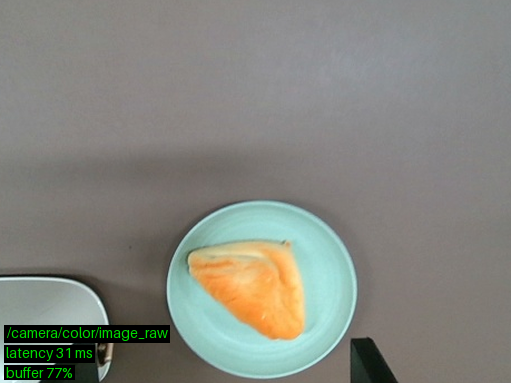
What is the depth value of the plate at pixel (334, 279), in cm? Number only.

46

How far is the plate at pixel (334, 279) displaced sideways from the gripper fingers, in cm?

right by 9

